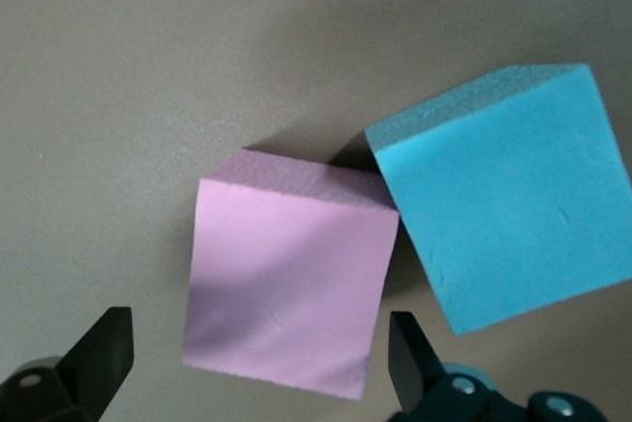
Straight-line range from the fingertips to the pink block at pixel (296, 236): 5.8 centimeters.
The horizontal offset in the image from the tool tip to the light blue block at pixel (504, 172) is 6.9 centimeters to the right.
